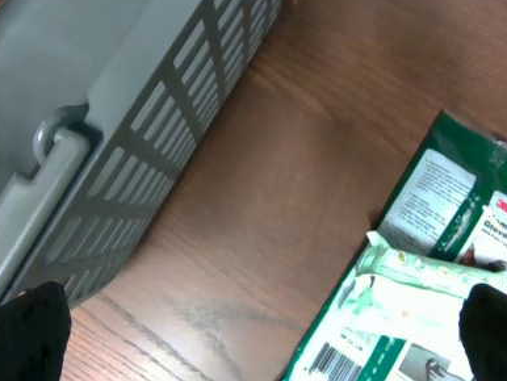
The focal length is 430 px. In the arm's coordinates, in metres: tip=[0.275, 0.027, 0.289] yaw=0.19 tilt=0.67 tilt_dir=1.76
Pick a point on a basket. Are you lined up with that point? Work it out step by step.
Basket: pixel (61, 37)
Spot straight below the gripper: (259, 265)
Offset right in the image: about -0.195 m
Offset up in the image: about 0.213 m
Image right, in the arm's axes = (cos(yaw), sin(yaw)) = (cos(0.19), sin(0.19)) = (0.982, 0.189)
Image up, in the arm's axes = (-sin(yaw), cos(yaw)) = (-0.189, 0.982)
Move = offset right * image right + offset up * image up = -0.195 * (0.982, 0.189) + 0.213 * (-0.189, 0.982) = (-0.232, 0.172) m
New position = tip + move = (0.275, 0.027) + (-0.232, 0.172) = (0.043, 0.199) m
Distance to move = sqrt((-0.232)^2 + 0.172^2) = 0.289 m
Lined up (within 0.02 m)? 0.289 >= 0.02, so no
